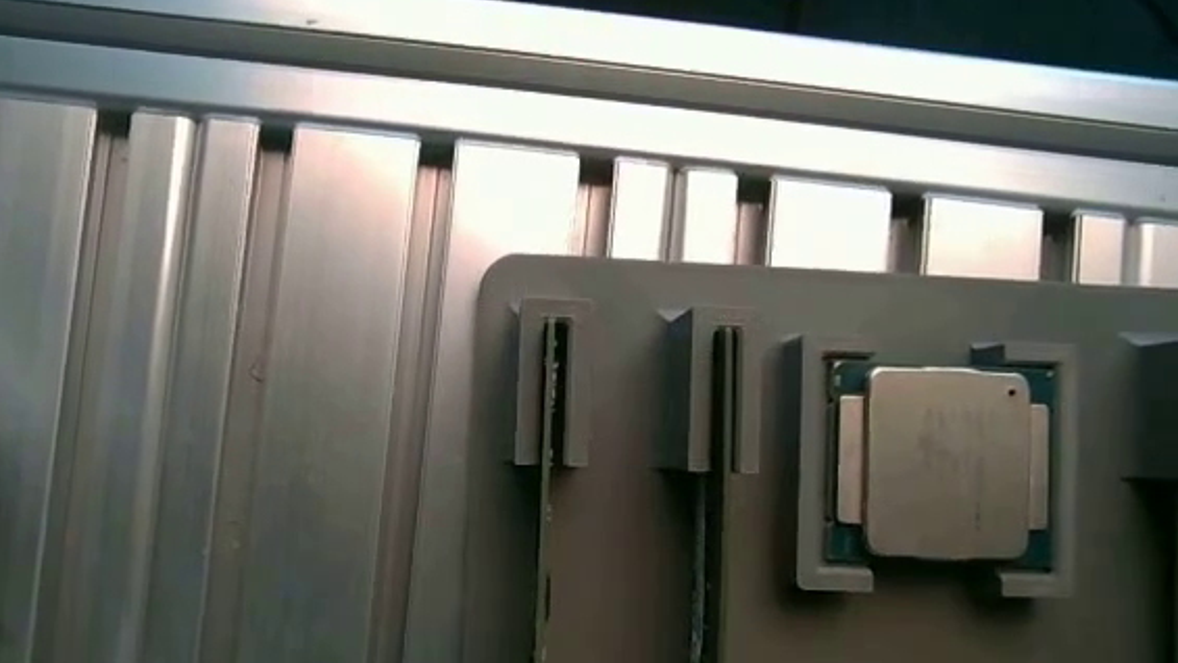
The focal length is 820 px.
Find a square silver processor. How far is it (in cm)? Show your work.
Pixel: (945, 430)
Opposite edges: (946, 560), (950, 370)
Apparent span = √((950 - 946)² + (560 - 370)²) = 190 px
Real span ≈ 4.2 cm
Depth = focal length · real span / apparent span = 820 · 4.2 / 190 = 18.1 cm
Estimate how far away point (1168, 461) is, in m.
0.188
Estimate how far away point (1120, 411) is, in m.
0.199
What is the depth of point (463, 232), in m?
0.201
